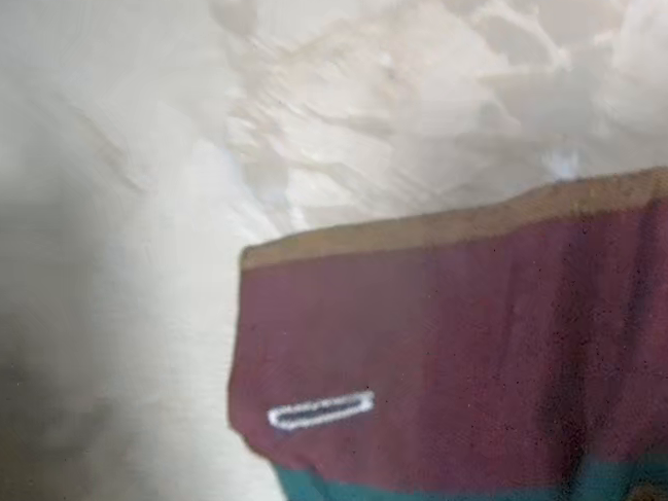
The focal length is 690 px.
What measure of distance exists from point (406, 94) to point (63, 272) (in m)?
0.087

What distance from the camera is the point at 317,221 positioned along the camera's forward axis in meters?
0.172

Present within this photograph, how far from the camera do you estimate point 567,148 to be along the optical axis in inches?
6.05

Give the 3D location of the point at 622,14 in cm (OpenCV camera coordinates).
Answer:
(6.8, -5.4, 15.5)

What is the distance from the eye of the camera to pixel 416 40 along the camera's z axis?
0.173 metres

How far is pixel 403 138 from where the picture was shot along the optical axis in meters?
0.169

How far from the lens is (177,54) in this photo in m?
0.194

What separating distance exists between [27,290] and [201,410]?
5.1cm

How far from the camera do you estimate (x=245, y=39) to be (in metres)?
0.189

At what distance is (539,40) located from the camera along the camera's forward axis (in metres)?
0.161

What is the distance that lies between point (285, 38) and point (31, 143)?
6.5cm

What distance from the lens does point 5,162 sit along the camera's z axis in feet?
0.668

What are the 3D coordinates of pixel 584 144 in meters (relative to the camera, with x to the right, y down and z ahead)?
(0.057, -0.023, 0.152)

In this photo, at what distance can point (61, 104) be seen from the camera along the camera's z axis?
20.2 cm

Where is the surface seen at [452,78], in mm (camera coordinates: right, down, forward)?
(29, -39, 167)
